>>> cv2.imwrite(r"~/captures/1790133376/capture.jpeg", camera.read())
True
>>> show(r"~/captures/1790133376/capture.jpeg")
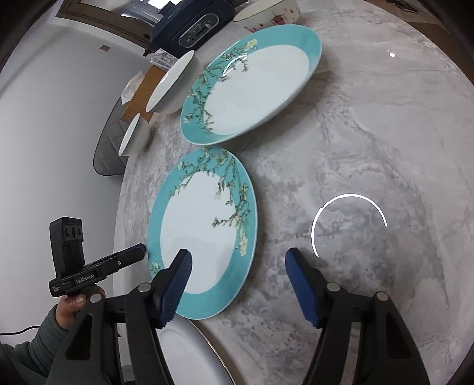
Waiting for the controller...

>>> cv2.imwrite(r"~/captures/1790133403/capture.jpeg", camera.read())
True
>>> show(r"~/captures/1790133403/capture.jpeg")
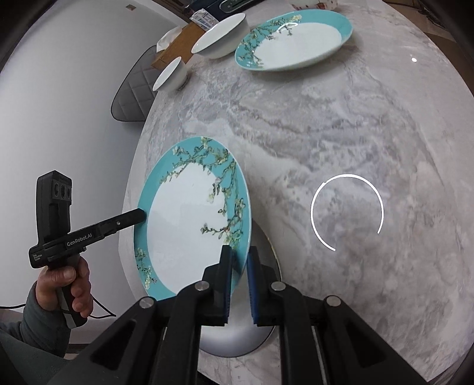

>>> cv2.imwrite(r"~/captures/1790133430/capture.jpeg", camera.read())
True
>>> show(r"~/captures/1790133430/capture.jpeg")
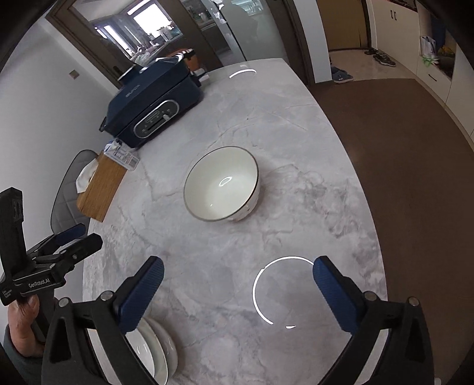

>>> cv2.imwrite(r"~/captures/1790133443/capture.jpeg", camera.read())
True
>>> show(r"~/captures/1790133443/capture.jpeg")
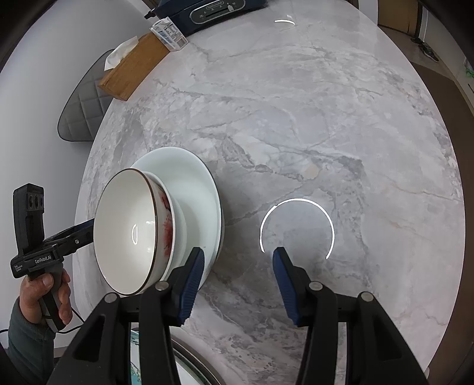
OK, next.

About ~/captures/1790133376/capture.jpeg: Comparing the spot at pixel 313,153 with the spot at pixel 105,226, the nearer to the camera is the spot at pixel 313,153.
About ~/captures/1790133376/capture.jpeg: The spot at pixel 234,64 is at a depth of 24.5 cm.
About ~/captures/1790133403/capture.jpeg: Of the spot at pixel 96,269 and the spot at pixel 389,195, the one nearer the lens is the spot at pixel 389,195.
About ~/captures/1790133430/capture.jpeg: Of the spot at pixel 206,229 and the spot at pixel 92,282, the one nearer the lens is the spot at pixel 206,229.
